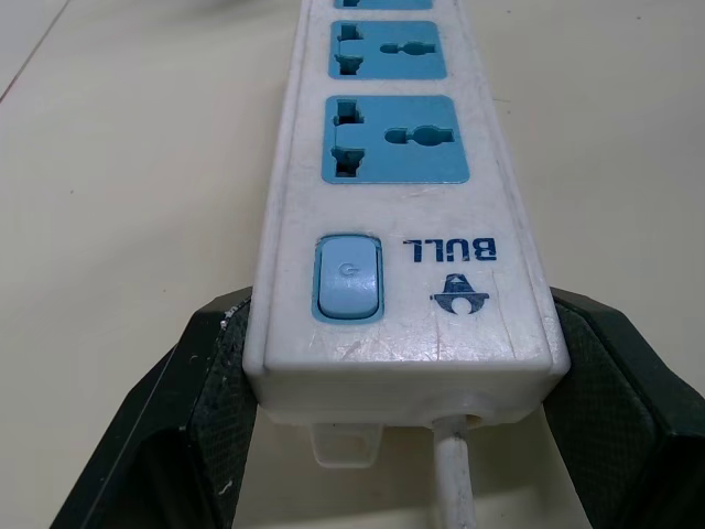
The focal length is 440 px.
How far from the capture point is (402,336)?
0.075 metres

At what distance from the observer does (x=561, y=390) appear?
0.075 meters

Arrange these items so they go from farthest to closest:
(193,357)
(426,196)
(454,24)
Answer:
1. (454,24)
2. (426,196)
3. (193,357)

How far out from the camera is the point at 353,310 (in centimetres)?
7.8

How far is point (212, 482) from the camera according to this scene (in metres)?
0.063

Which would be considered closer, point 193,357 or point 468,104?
point 193,357

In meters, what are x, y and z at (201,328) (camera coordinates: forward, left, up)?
(0.071, 0.025, -0.010)

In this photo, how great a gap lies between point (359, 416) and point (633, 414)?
0.044 meters

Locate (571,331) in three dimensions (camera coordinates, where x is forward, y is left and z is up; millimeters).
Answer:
(73, -37, -11)

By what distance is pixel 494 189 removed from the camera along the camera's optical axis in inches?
3.60

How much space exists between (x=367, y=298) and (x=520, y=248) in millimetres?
31

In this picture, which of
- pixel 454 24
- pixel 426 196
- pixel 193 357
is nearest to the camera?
pixel 193 357

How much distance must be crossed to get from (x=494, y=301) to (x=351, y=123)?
5.6 cm

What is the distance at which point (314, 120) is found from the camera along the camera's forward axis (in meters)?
0.107

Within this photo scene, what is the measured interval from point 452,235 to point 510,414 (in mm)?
37

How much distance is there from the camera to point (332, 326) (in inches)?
3.01

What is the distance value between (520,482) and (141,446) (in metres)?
0.072

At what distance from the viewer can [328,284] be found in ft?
0.264

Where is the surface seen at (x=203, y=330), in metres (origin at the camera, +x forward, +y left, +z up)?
(0.071, 0.024, -0.010)

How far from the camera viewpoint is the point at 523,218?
0.087 m

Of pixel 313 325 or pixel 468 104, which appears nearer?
pixel 313 325

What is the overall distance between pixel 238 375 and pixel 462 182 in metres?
0.059

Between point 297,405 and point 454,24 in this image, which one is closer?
point 297,405
